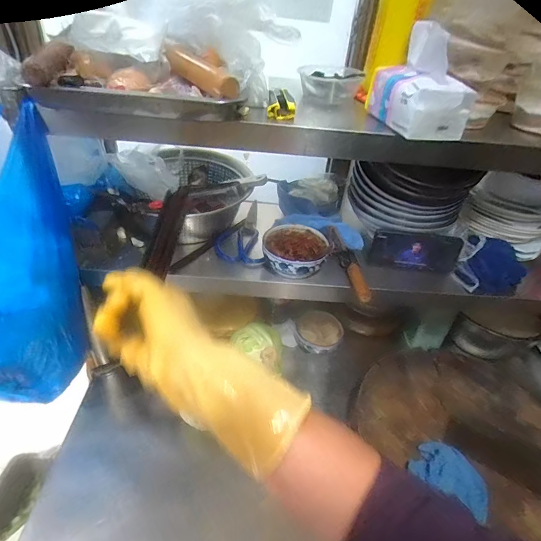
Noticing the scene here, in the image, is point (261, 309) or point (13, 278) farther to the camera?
point (261, 309)

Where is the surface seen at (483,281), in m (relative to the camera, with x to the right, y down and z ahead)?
(0.405, 0.020, 0.708)

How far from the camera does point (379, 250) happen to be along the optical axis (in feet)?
2.39

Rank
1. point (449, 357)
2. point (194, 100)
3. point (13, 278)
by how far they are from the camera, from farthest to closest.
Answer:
point (449, 357) > point (13, 278) > point (194, 100)

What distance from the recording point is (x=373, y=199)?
689mm

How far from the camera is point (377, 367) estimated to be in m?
0.85

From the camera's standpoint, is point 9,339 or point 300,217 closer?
point 9,339

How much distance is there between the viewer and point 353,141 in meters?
0.60

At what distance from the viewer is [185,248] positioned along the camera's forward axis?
2.397 ft

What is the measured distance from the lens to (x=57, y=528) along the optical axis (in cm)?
59.9

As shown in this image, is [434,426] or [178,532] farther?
[434,426]

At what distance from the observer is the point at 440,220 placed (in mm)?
661

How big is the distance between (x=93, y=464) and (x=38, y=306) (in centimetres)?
32.3

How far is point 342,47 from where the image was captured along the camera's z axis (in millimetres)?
716

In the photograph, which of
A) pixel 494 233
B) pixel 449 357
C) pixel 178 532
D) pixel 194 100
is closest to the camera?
pixel 194 100

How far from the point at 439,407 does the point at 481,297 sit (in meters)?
0.24

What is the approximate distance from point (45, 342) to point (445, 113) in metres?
0.67

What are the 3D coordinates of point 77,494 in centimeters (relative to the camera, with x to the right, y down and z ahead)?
(-33.1, 38.3, 63.7)

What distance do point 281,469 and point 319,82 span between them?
0.55m

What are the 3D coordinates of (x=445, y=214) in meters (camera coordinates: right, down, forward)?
(0.307, -0.098, 0.653)

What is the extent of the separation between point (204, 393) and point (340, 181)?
2.034ft

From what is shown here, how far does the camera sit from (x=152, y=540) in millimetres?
614

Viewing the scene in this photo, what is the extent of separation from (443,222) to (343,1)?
0.44 meters
